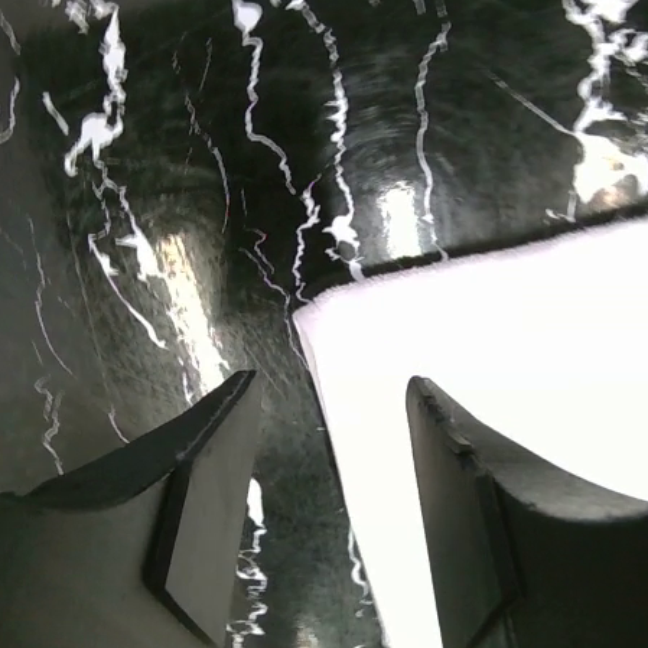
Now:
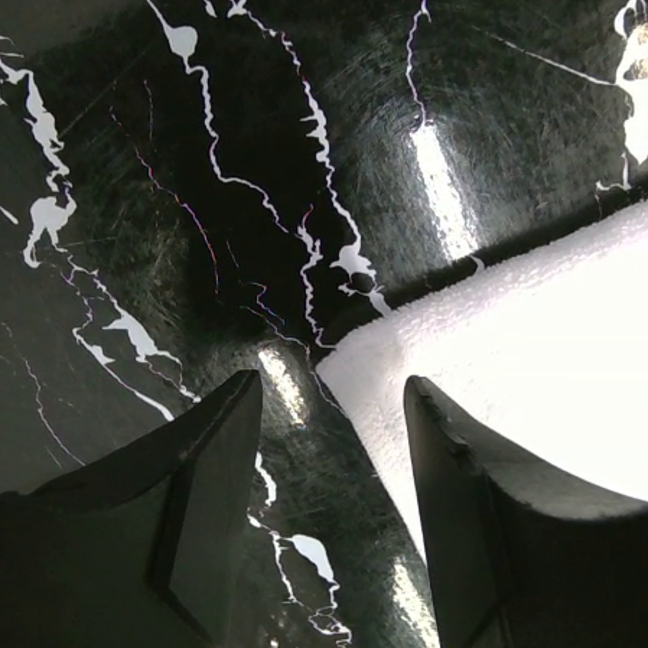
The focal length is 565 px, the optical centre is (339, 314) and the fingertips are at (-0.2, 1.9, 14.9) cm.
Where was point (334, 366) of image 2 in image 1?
[307, 318]
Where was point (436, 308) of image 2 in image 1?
[403, 281]
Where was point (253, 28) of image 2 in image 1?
[304, 22]
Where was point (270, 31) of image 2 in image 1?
[319, 26]
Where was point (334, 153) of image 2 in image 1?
[347, 136]
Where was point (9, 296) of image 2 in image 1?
[41, 194]
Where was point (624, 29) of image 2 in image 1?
[588, 94]
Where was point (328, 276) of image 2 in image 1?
[319, 238]
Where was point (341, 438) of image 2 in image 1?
[298, 387]
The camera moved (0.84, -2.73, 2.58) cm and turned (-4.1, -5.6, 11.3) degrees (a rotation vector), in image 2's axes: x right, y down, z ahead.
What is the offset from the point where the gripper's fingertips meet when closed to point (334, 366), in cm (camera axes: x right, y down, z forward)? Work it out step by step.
Same point in image 1: (307, 318)
Lens distortion: small
Corrected for the turn = (307, 318) rotated by (4.1, 5.6, -11.3) degrees = (359, 279)
Parallax in y = 279 - 366 = -87 px
Pixels from centre = 279 - 314 = -35 px
Depth = (focal length * move down - pixels from centre * move ahead) / parallax = (565 * (-2.73) - (-35) * 2.58) / (-87) = (-1542.45 - (-90.3)) / (-87) = -1452.15 / (-87) = 16.7 cm
Right of the camera = (x - centre x) * depth / focal length = (334 - 339) * 16.7 / 565 = -0.1 cm
Down from the camera = (y - centre y) * depth / focal length = (366 - 314) * 16.7 / 565 = 1.5 cm
Offset = (right, down, depth) - fingertips = (-0.1, 1.5, 16.7) - (-0.2, 1.9, 14.9) = (0.1, -0.4, 1.8) cm
Between the fingers? maybe
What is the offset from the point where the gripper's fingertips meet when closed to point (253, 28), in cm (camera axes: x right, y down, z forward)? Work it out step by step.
Same point in image 1: (304, 22)
Lens distortion: small
Corrected for the turn = (304, 22) rotated by (4.1, 5.6, -11.3) degrees = (296, -21)
Parallax in y = -21 - 28 = -49 px
Pixels from centre = -21 - 314 = -335 px
Depth = (focal length * move down - pixels from centre * move ahead) / parallax = (565 * (-2.73) - (-335) * 2.58) / (-49) = (-1542.45 - (-864.3)) / (-49) = -678.15 / (-49) = 13.8 cm
Right of the camera = (x - centre x) * depth / focal length = (253 - 339) * 13.8 / 565 = -2.1 cm
Down from the camera = (y - centre y) * depth / focal length = (28 - 314) * 13.8 / 565 = -7.0 cm
Offset = (right, down, depth) - fingertips = (-2.1, -7.0, 13.8) - (-0.2, 1.9, 14.9) = (-1.9, -8.9, -1.1) cm
Between the fingers? no
